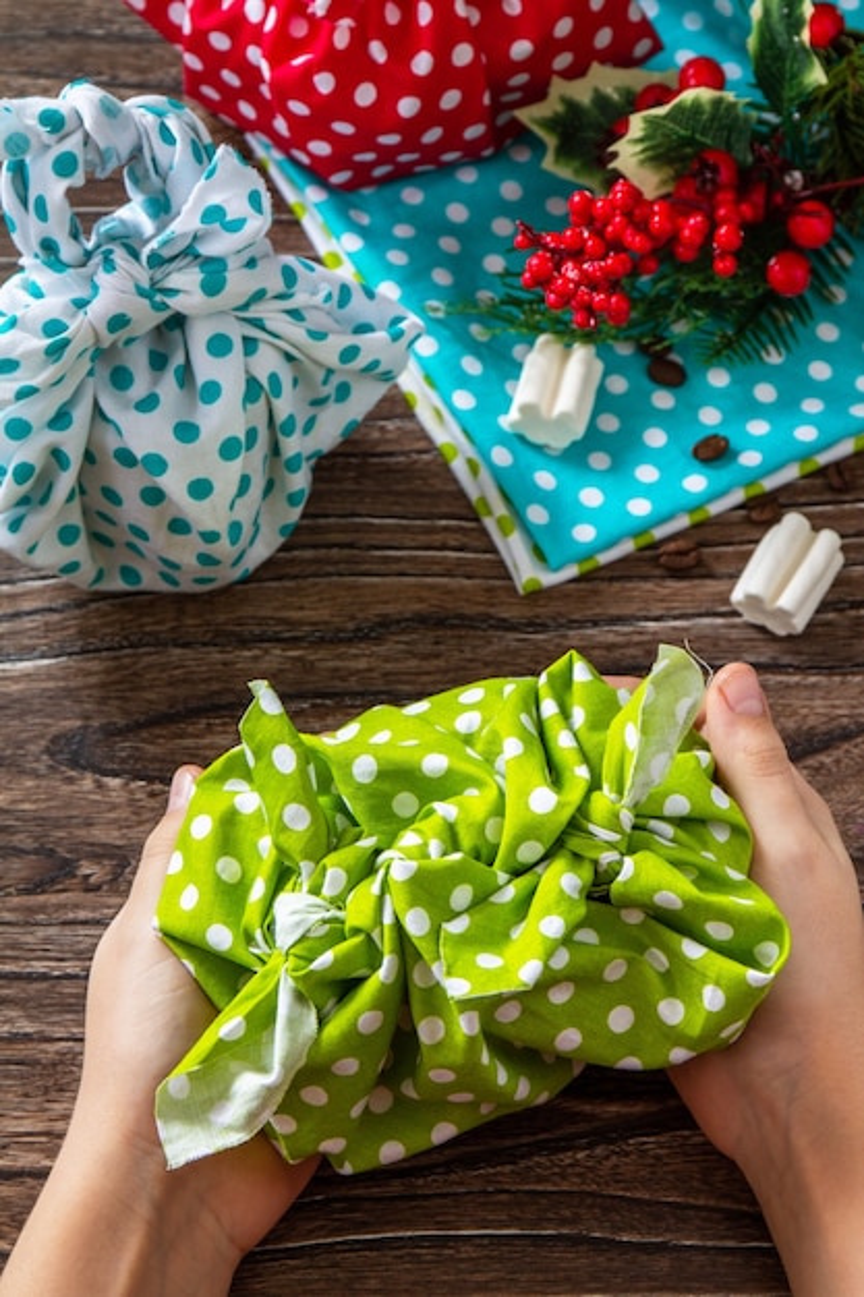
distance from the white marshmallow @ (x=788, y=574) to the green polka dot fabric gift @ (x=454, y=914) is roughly 21.5cm
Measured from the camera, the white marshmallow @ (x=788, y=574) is 82.5cm away.
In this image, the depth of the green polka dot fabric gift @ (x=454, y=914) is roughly 67.7cm.
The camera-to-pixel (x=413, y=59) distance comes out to 84.8cm.
